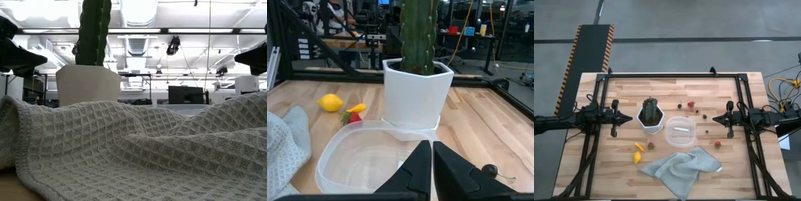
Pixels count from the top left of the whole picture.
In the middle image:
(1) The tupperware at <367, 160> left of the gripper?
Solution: Yes
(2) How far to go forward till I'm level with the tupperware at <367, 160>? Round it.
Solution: I'd say 20 centimetres.
